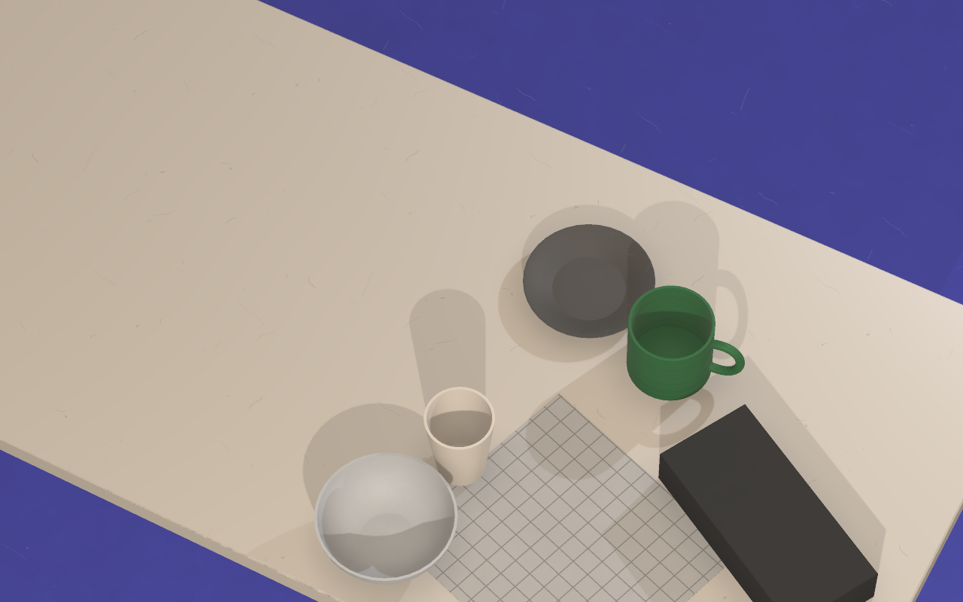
Q: Please report the distance between the lens and the spot at pixel (393, 563). In feet, please. Format: JSON
A: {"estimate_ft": 12.1}
Q: Please report the distance between the lens and the plate near (587, 280). In feet, please. Format: JSON
A: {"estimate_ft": 12.7}
Q: Please report the distance between the lens and the bowl near (386, 518). In feet, please. Format: JSON
A: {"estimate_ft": 12.2}
Q: Please report the distance between the lens and the cup near (460, 433). In feet, please. Format: JSON
A: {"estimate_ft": 12.3}
Q: Please report the distance between the lens and the mug near (674, 344). In feet, please. Format: JSON
A: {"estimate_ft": 12.5}
Q: Please report the distance between the lens and the spot at pixel (955, 83). In feet, please. Format: JSON
A: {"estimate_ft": 16.3}
Q: Say the depth of the spot at pixel (678, 339). In feet, please. Format: JSON
A: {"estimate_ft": 12.5}
Q: please estimate depth for the spot at pixel (303, 600)
In feet, please. Format: JSON
A: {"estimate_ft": 15.0}
